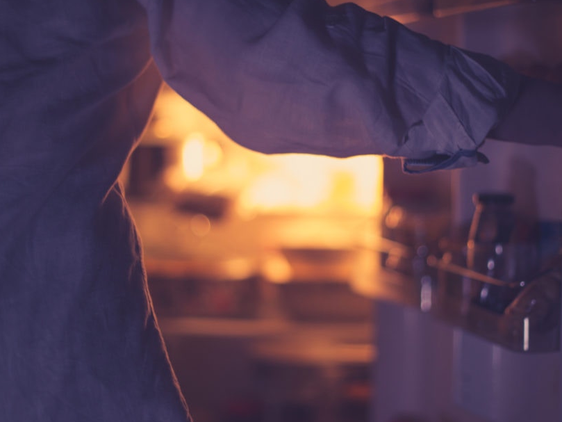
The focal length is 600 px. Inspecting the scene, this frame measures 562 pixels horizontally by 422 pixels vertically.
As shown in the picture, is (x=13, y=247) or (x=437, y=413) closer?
(x=13, y=247)

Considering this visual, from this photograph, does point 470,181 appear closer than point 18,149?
No

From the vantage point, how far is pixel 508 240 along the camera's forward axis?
82cm

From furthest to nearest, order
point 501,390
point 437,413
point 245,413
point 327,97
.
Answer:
point 245,413 → point 437,413 → point 501,390 → point 327,97

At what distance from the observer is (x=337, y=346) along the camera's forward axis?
239cm

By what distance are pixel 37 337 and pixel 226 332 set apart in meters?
2.01

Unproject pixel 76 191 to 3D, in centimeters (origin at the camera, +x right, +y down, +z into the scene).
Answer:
(-19, -2, 56)

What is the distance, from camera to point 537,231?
85cm

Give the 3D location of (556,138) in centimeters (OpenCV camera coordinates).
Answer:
(27, -7, 57)

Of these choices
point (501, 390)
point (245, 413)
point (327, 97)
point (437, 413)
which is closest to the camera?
point (327, 97)

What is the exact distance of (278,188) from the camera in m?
2.71

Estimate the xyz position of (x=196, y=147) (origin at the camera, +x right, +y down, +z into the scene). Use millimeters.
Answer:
(-386, -289, 2795)

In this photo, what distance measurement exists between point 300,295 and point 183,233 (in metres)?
0.69

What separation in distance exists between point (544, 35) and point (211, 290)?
74.3 inches

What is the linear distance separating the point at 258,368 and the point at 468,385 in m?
1.54

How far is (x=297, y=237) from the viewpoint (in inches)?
103

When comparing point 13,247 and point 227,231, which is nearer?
point 13,247

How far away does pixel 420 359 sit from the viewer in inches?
53.0

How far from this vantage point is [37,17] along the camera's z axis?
55cm

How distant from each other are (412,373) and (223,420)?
1341 mm

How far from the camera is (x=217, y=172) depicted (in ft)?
9.08

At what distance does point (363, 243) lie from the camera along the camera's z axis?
1.39 meters

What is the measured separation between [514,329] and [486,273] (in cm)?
12
